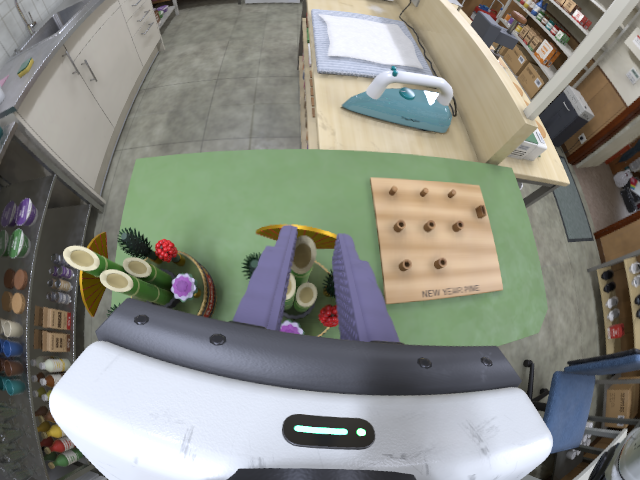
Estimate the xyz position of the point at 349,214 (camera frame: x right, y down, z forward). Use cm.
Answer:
(5.5, -4.8, 51.9)

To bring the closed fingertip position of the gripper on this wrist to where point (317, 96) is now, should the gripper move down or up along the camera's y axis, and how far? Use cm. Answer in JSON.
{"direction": "up", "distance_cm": 37.2}

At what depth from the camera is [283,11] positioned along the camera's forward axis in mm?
2188

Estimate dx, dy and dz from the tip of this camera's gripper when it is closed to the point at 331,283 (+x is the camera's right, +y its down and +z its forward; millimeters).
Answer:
(17, 47, 111)

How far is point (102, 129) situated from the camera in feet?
4.000

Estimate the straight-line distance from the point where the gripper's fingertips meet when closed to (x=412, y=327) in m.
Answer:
0.342

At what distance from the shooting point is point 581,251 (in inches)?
66.03

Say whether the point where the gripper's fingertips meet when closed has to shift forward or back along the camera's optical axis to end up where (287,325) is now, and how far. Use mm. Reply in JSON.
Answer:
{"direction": "forward", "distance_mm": 112}

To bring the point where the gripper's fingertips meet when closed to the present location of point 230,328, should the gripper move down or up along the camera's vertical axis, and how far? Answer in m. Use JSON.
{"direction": "down", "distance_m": 0.022}

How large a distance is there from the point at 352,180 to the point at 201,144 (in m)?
1.359

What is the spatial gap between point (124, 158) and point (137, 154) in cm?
10.2

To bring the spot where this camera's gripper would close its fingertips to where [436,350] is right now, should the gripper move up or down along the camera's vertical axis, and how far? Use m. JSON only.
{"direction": "down", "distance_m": 0.031}

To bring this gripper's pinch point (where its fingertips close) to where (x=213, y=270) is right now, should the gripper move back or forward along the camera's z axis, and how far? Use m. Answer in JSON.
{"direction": "forward", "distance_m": 0.247}

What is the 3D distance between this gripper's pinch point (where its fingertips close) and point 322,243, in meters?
0.096

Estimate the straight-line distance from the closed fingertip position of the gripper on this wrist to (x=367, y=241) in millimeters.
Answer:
311

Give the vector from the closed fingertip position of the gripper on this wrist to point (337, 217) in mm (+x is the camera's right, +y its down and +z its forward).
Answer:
(36, -45, 305)

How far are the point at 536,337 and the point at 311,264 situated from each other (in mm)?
1964

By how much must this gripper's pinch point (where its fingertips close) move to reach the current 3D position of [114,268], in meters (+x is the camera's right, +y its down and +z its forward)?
(-0.215, 0.027, 0.031)

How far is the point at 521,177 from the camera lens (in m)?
0.688

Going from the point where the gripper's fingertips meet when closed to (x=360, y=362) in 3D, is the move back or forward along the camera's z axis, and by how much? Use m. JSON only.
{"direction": "back", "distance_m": 0.139}
